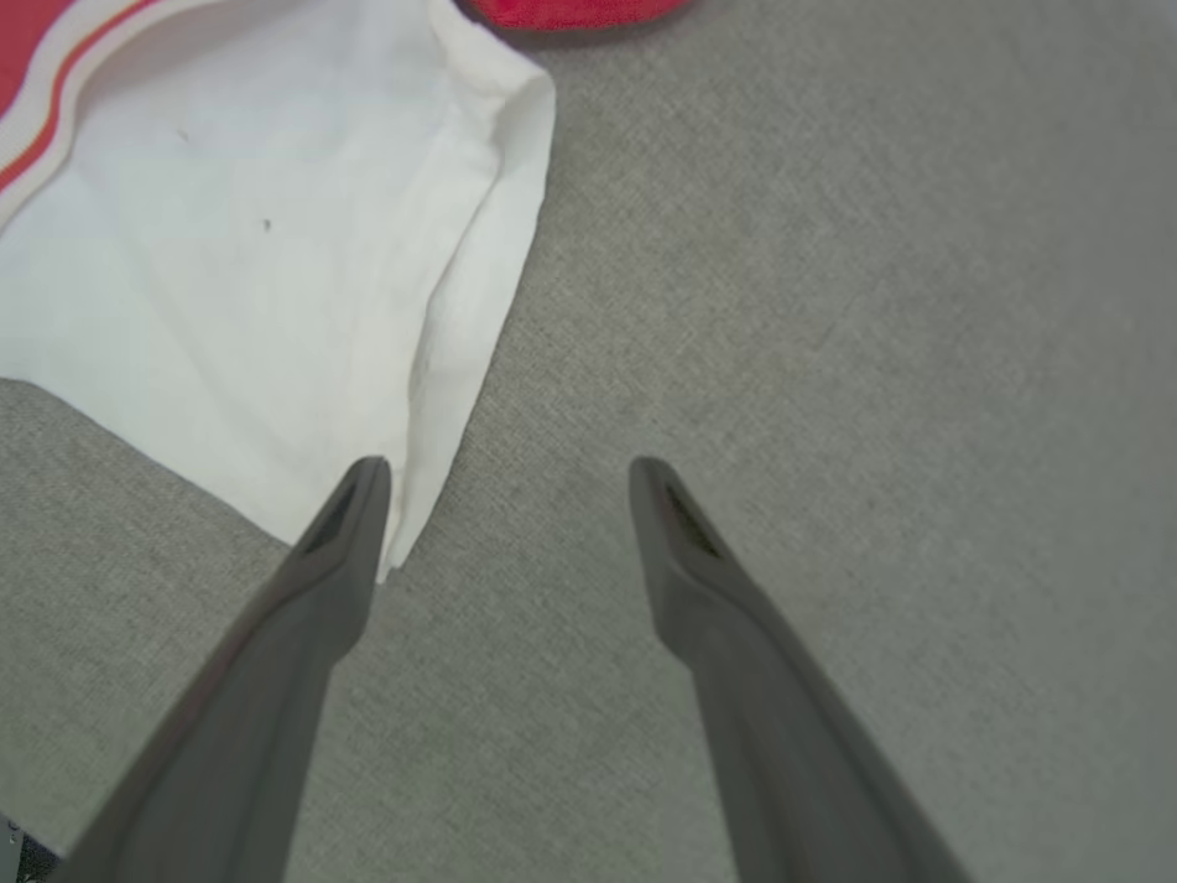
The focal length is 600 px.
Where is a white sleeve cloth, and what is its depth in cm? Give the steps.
Location: (243, 286)
Opposite edges: (78, 111), (495, 341)
Size in the image = sqrt((495 - 78)^2 + (341 - 111)^2) = 476 px
Physical size: about 11.5 cm
Distance = focal length * physical size / size in the image = 600 * 11.5 / 476 = 14.5 cm
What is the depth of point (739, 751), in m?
0.07
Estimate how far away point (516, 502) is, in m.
0.16
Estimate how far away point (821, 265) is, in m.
0.17
